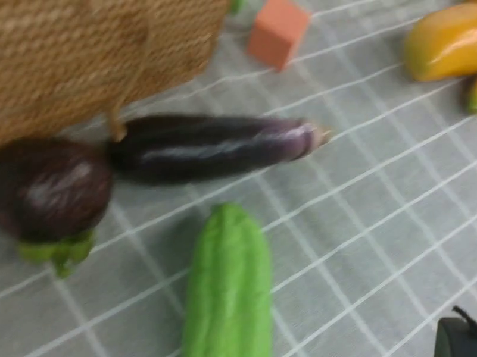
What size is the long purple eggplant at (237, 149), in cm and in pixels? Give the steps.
Actual span ≈ 13.9 cm
Edge pixels: (106, 149), (314, 149)
Span in the image = 314 - 106 = 208 px
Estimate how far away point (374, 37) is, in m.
0.52
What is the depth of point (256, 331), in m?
0.28
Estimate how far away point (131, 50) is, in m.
0.32
